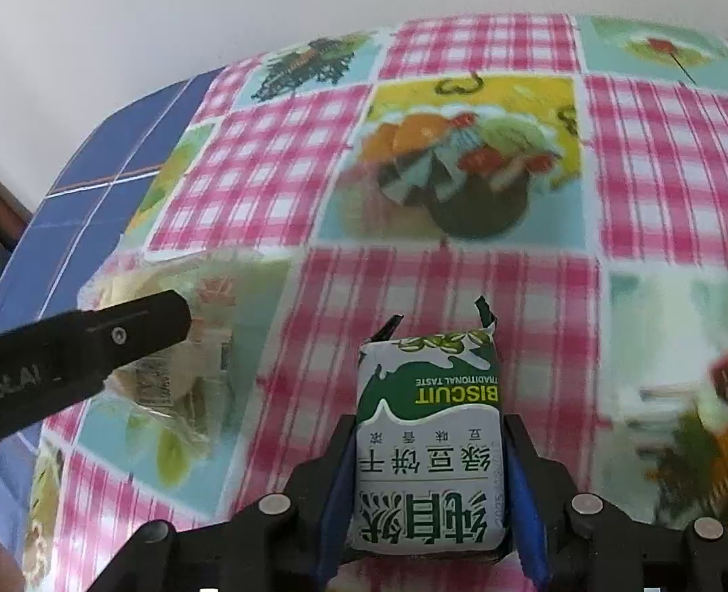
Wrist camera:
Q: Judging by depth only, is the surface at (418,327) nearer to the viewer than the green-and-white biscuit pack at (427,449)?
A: Nope.
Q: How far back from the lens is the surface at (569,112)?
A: 17.4 centimetres.
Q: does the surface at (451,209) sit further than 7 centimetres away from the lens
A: Yep.
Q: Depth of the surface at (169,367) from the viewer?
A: 14.8 centimetres.
